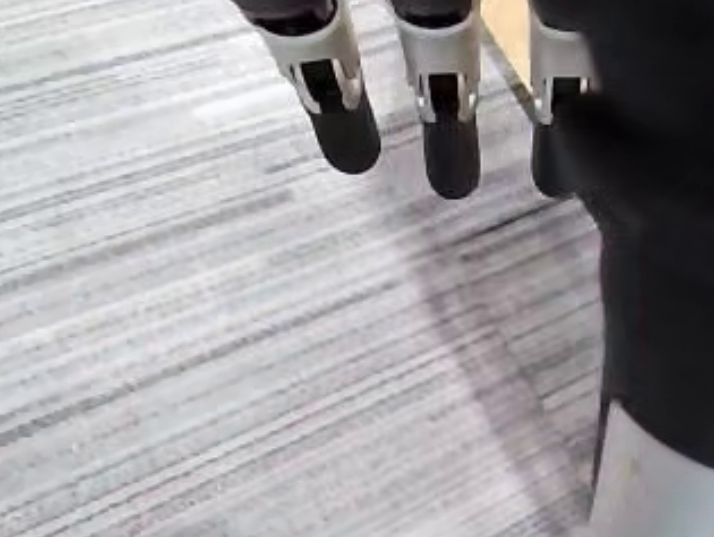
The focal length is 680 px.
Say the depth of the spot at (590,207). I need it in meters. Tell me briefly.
Maybe 0.061 metres.
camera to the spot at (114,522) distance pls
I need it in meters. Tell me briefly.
Maybe 0.560 metres.
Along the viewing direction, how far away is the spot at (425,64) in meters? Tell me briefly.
0.170 metres or so.
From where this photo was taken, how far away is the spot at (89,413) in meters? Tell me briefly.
The depth is 0.603 metres.
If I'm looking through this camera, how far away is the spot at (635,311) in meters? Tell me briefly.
The depth is 0.057 metres.
